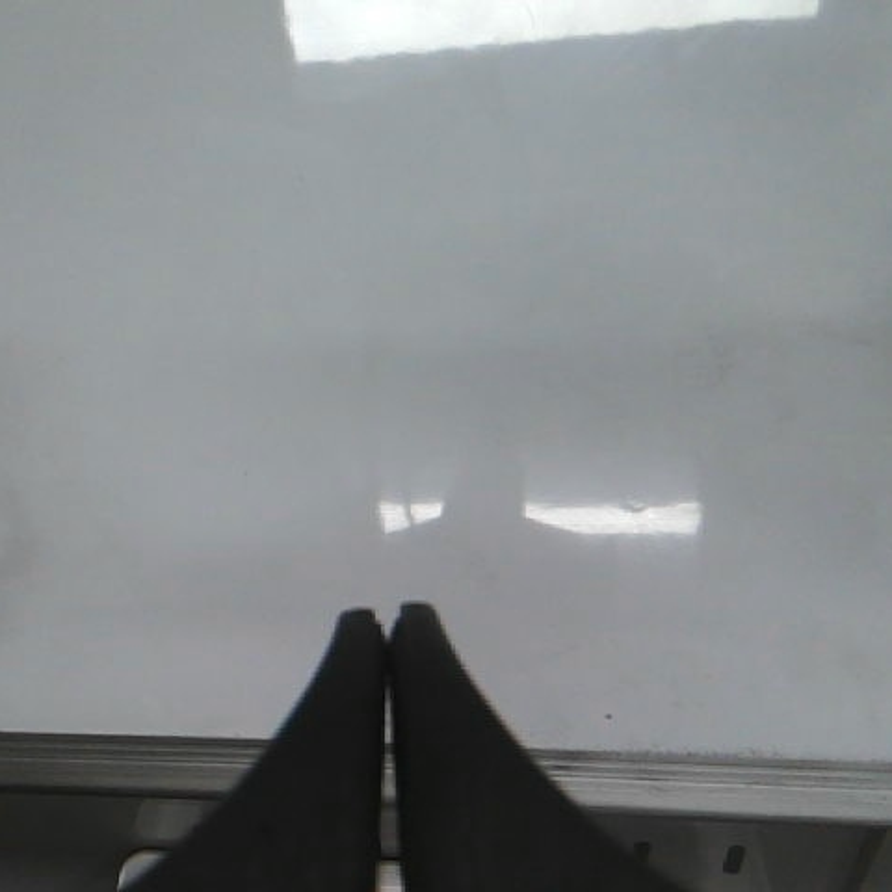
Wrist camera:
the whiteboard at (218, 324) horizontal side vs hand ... Left.
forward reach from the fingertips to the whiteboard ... 21.1 cm.
